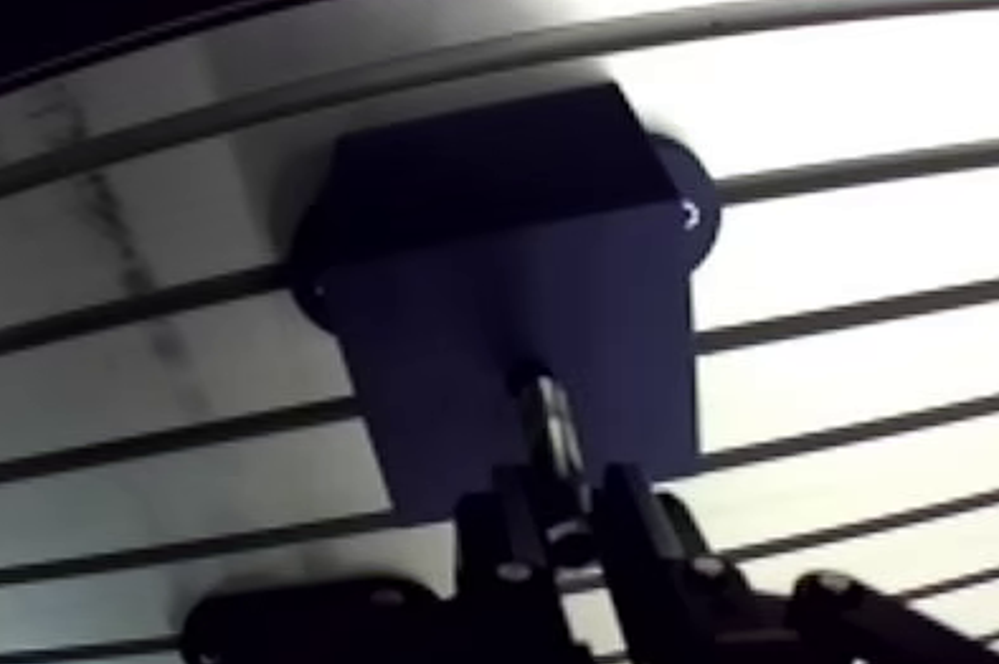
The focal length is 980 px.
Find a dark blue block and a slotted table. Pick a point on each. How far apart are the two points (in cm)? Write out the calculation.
Dark blue block: at (505, 252), depth ≈ 19.0 cm
Slotted table: at (36, 302), depth ≈ 27.7 cm
Gap in the image plane ≈ 12.9 cm
Depth gap = 27.7 - 19.0 = 8.7 cm
Straight-line distance = sqrt(gap in the image plane^2 + depth gap^2) = sqrt(12.9^2 + 8.7^2) = 15.6 cm
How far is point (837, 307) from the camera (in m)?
0.282
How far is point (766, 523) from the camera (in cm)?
33.4
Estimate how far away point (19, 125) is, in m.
0.242
